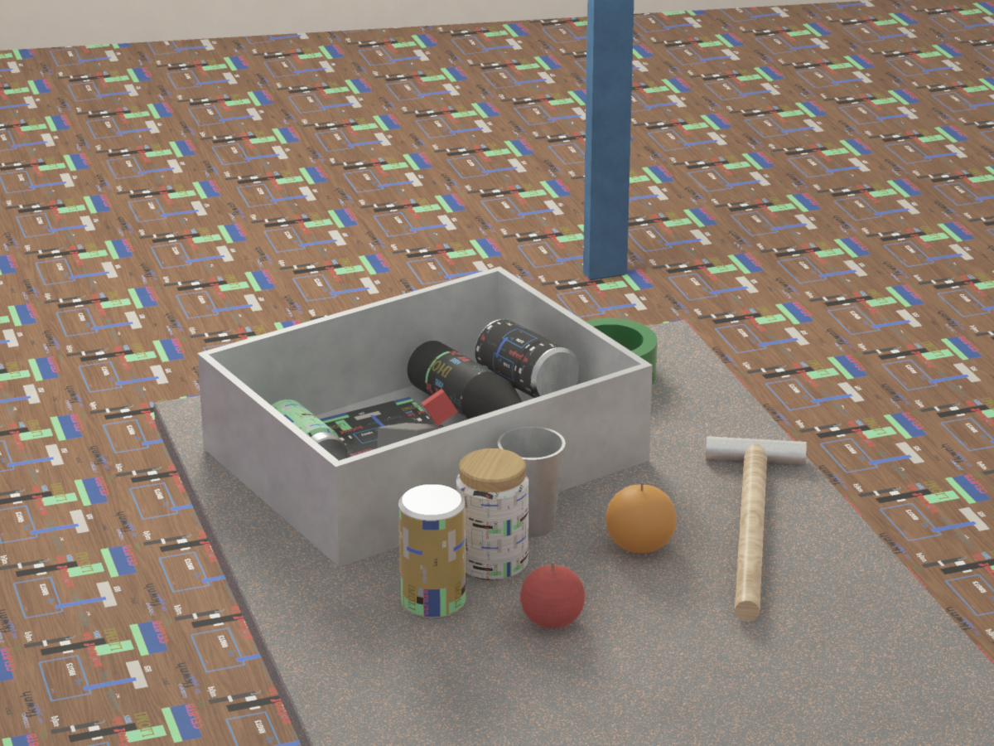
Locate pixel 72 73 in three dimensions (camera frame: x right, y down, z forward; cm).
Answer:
(-95.8, -67.6, 580.8)

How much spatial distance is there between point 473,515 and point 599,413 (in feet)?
0.817

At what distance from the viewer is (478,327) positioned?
303.6 cm

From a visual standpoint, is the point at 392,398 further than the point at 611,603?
Yes

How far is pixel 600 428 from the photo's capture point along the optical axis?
2803 millimetres

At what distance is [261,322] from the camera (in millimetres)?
4705

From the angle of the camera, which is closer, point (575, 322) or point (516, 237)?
point (575, 322)

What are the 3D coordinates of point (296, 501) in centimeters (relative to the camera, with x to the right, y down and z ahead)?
(-21.1, 13.6, 271.5)

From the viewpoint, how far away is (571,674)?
249.6cm

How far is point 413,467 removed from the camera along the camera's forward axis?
2.672 m

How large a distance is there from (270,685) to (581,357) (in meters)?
0.995

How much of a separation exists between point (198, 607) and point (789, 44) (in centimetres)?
263.6

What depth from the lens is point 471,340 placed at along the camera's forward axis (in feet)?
9.968

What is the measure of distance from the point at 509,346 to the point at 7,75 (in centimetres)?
317.7

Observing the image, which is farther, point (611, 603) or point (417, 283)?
point (417, 283)

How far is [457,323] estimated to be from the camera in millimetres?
3016

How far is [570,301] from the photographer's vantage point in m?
4.780
